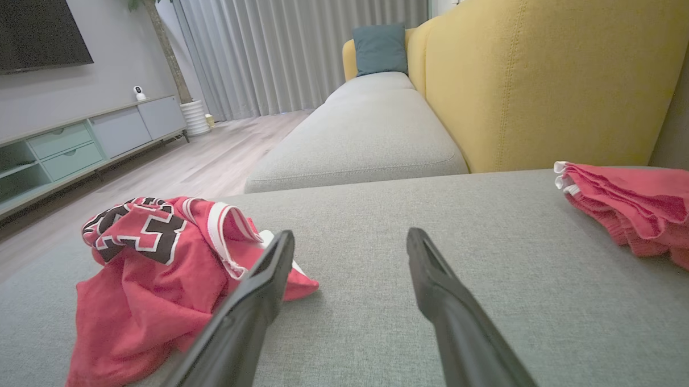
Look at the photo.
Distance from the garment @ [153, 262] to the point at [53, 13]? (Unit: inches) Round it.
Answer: 121 inches
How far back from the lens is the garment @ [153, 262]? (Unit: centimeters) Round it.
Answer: 22 centimeters
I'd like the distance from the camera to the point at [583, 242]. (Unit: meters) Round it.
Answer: 0.25 meters
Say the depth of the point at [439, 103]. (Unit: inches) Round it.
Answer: 41 inches
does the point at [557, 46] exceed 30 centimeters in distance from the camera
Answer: Yes
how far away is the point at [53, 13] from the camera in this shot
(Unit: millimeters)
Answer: 2066 millimeters
